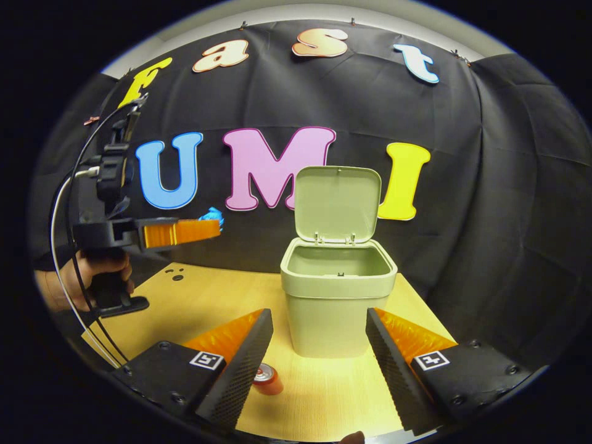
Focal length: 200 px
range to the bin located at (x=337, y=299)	294 mm
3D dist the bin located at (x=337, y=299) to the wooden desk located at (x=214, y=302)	511 mm
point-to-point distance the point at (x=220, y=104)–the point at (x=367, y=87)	488 mm
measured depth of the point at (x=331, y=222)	468 mm
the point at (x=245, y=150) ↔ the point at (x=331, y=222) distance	379 mm
